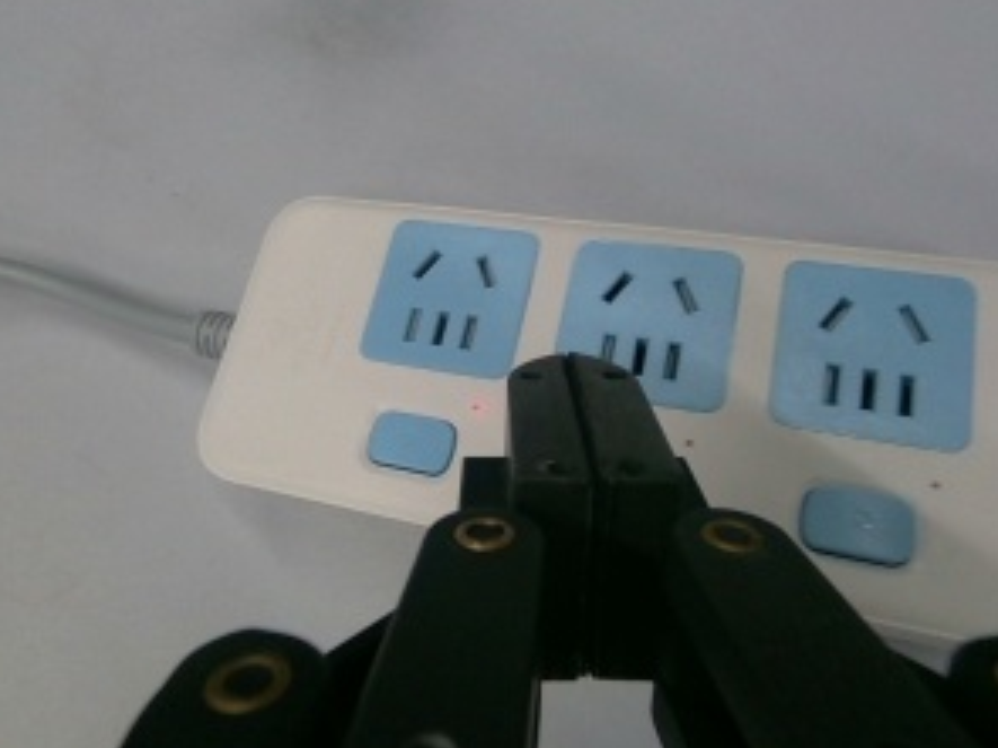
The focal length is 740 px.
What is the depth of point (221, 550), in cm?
18.1
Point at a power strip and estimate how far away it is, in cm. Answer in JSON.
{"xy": [847, 367], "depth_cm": 13.6}
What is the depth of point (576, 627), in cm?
7.5
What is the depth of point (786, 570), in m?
0.06
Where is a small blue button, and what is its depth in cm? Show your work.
Position in the image: (414, 438)
Endpoints: (374, 435), (450, 450)
Apparent size = sqrt((450 - 374)^2 + (450 - 435)^2) = 77 px
Real size: about 1.7 cm
Distance = focal length * real size / apparent size = 740 * 1.7 / 77 = 16.3 cm
